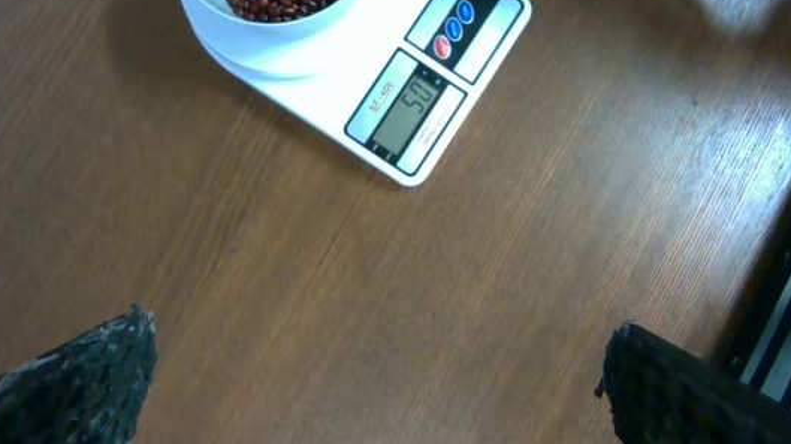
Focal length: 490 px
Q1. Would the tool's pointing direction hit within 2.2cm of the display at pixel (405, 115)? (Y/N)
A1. N

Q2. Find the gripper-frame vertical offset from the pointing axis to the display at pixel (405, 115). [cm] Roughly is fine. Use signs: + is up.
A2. -3

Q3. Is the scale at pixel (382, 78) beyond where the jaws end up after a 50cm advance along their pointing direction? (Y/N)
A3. N

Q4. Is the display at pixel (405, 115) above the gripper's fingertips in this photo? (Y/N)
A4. Y

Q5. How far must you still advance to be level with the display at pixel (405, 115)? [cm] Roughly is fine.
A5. 23

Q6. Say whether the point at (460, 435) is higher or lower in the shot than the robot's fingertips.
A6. lower

